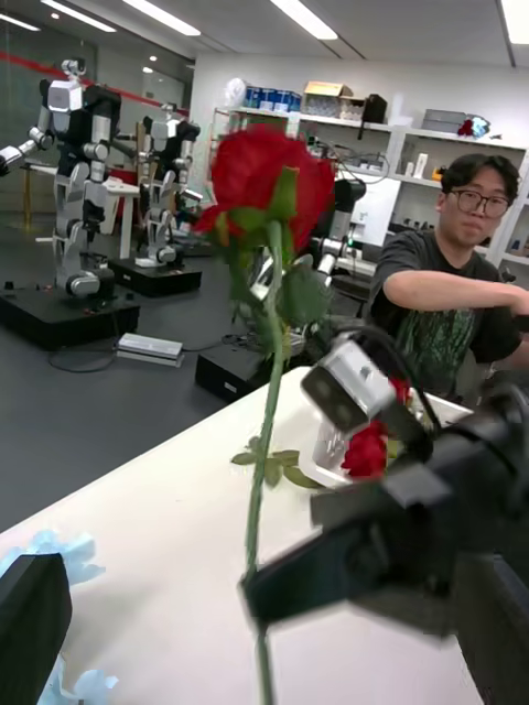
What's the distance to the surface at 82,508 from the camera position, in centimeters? 55.2 centimetres
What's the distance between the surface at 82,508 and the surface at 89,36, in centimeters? 653.5 centimetres
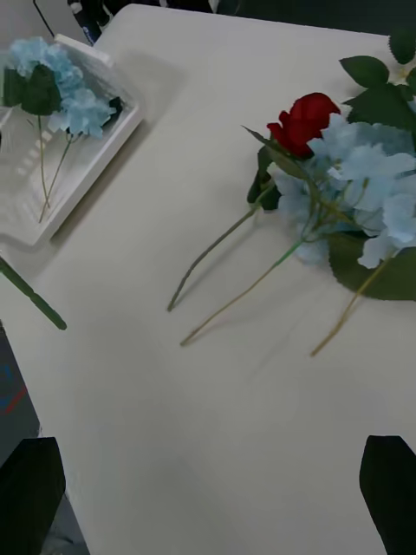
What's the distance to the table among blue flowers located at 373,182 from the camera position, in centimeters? 27.3 centimetres
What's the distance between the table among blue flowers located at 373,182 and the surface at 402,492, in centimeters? 24.8 centimetres
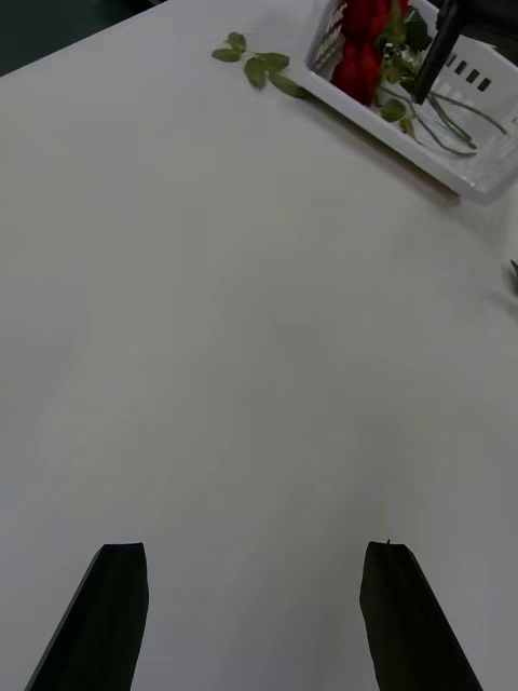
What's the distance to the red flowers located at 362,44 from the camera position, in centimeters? 61.8 centimetres
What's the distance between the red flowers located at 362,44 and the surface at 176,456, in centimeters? 64.3 centimetres
